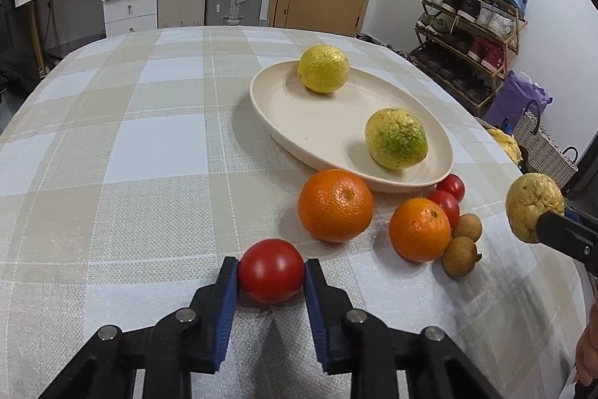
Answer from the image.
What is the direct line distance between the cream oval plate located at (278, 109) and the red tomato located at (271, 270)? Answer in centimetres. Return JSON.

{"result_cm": 19.1}

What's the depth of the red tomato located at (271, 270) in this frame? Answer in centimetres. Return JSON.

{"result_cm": 10.0}

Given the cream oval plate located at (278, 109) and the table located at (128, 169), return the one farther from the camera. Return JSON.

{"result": "cream oval plate"}

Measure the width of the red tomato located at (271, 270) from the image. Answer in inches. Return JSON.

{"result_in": 1.1}

